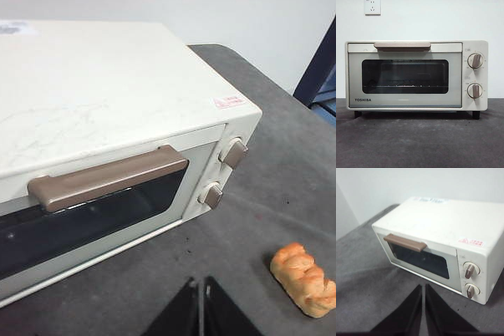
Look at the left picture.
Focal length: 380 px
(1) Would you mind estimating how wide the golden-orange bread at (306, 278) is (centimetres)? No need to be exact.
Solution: The width across the golden-orange bread at (306, 278) works out to 6 centimetres.
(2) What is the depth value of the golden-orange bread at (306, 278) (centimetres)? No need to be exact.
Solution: The z-distance from the camera to the golden-orange bread at (306, 278) is 51 centimetres.
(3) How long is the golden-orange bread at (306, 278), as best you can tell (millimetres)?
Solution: End to end, the golden-orange bread at (306, 278) spans about 105 millimetres.
